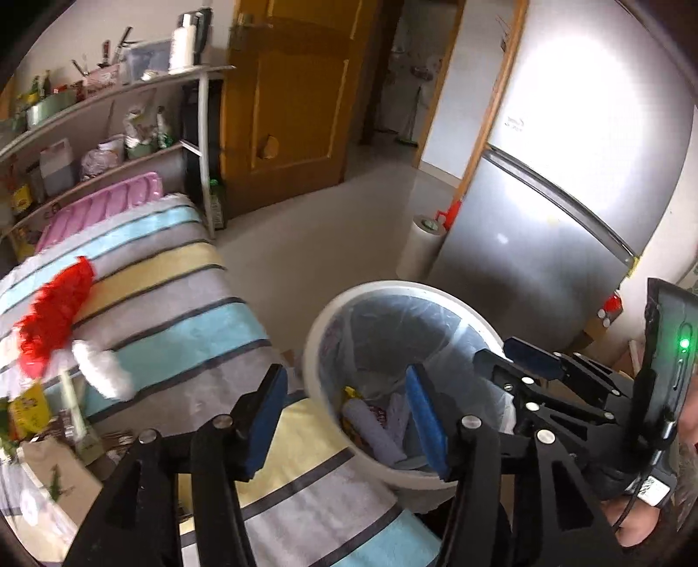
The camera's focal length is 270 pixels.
Question: Please tell me the depth of the striped tablecloth located at (175, 314) as seen from the camera.
A. 0.195 meters
B. 0.123 meters
C. 0.309 meters
D. 0.489 meters
Answer: A

Question: depth of the silver fridge located at (545, 210)
A. 0.472 meters
B. 0.335 meters
Answer: A

Question: Is the paper roll located at (421, 249) more than 0.5 meters from where the picture was taken?
A. Yes
B. No
Answer: A

Question: I'd like the distance from the camera to the point at (400, 436).
A. 0.538 meters
B. 0.346 meters
Answer: B

